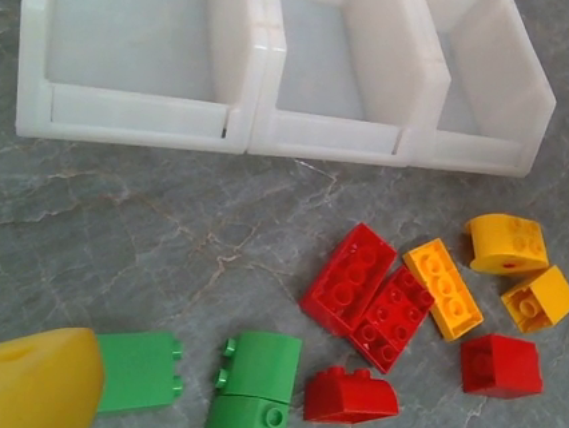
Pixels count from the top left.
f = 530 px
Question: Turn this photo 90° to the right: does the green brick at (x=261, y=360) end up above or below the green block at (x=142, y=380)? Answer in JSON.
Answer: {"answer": "below"}

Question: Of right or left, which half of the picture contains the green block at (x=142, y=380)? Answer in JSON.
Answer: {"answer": "left"}

